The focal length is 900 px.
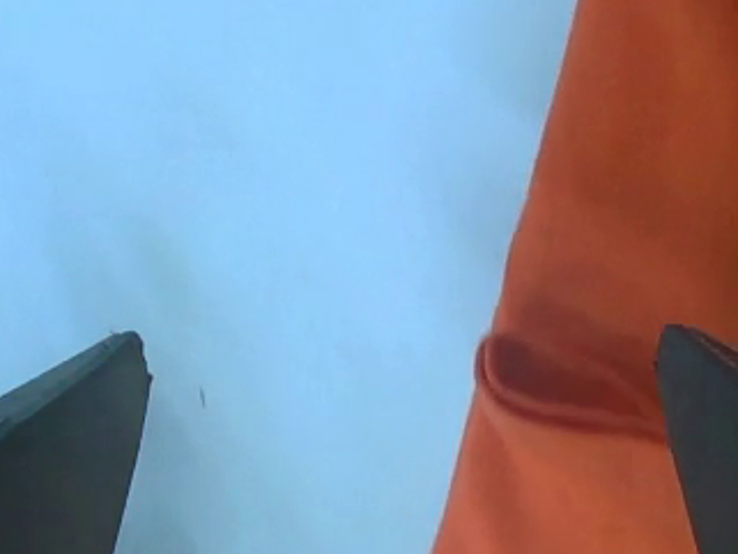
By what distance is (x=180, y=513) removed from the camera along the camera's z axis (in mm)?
344

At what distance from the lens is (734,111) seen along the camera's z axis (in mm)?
152

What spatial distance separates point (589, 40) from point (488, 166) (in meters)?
0.046

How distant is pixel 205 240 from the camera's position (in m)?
0.309

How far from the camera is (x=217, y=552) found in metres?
0.328

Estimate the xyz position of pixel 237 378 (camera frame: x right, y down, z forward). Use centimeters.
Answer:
(-4.2, 3.4, 30.3)

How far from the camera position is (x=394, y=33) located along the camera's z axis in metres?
0.229

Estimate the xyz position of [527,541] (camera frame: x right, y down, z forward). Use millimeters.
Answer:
(35, 58, 198)

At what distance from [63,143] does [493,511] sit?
0.268 metres

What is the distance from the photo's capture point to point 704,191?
15.9 centimetres

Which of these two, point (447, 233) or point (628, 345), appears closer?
point (628, 345)

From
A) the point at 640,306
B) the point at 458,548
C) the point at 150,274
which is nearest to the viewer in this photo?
the point at 640,306

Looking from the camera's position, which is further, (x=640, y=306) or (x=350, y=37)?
(x=350, y=37)

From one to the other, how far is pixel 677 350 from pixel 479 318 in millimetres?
81

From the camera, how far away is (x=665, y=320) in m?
0.169

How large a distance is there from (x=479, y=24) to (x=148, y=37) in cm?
16.0

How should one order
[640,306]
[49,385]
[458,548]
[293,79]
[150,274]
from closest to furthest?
[49,385] → [640,306] → [458,548] → [293,79] → [150,274]

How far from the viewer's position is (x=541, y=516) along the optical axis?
0.194m

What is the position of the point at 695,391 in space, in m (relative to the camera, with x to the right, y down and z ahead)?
(0.048, 0.017, 0.131)

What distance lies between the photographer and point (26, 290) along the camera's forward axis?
1.435ft

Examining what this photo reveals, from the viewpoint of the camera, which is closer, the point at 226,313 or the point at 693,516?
the point at 693,516

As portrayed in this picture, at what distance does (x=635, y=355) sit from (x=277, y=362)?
137mm

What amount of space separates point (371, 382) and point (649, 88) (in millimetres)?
121
